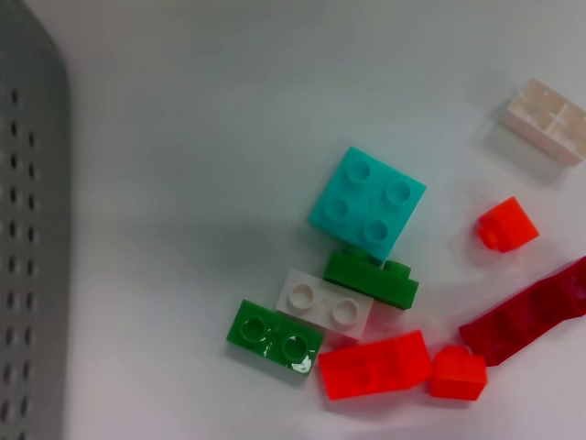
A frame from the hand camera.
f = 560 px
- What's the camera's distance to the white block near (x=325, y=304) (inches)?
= 7.5
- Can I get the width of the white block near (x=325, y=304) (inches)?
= 0.6
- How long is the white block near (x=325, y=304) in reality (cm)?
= 3.0
